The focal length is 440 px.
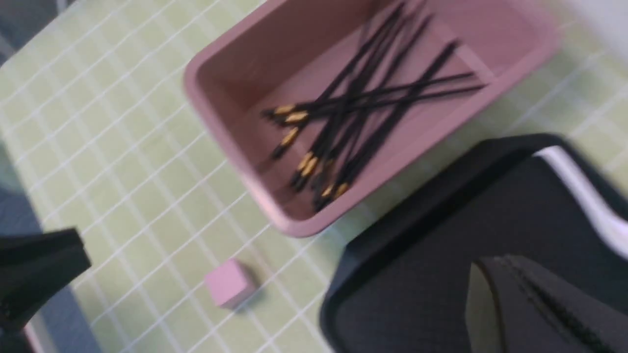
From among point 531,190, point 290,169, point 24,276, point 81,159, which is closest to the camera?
point 24,276

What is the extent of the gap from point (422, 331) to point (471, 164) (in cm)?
17.3

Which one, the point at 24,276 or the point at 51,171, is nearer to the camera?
the point at 24,276

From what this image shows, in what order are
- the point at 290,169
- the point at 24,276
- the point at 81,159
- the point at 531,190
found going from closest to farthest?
the point at 24,276 → the point at 531,190 → the point at 290,169 → the point at 81,159

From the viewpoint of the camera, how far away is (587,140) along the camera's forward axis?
460 mm

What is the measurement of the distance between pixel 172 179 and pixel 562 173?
44.2 cm

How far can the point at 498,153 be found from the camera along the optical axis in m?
0.450

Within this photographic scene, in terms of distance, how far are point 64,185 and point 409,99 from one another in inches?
18.12

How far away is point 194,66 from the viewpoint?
46.8 cm

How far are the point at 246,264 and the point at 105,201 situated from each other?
0.214 meters

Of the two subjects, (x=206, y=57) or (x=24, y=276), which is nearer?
(x=24, y=276)

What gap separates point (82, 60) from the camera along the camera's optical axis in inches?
25.98

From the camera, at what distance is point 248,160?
0.444 metres

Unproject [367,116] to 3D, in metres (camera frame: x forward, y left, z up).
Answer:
(0.521, -0.051, 0.080)

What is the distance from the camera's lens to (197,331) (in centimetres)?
48.6

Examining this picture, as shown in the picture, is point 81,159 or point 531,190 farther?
point 81,159

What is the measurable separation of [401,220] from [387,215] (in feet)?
0.048

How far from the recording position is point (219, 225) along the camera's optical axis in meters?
0.527

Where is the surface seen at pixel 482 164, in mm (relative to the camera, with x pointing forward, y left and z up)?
(448, -159, 20)

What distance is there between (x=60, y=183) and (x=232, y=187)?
24.5 centimetres

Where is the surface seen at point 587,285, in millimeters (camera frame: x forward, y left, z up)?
(417, -246, -94)

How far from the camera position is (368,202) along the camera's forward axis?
49.2 centimetres

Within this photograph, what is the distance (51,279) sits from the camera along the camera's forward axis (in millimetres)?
379
